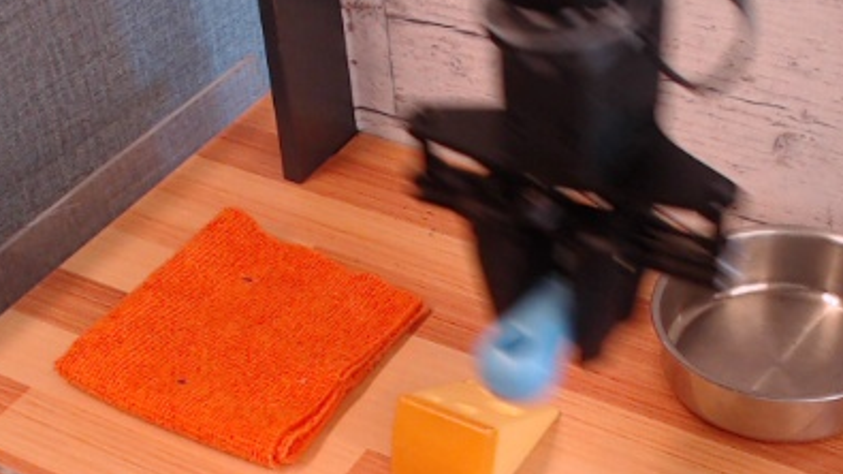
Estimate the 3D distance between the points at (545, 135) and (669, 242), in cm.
4.6
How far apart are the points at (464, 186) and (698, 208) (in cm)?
7.7
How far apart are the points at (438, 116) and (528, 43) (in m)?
0.07
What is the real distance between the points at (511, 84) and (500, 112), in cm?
3.9
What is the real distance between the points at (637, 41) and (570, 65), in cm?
2.7
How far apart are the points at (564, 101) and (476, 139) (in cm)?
4.1
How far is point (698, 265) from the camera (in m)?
0.36
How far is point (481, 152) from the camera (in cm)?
36.4
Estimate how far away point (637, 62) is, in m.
0.35
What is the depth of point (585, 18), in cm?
31.5
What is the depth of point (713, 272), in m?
0.36
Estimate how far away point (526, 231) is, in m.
0.38
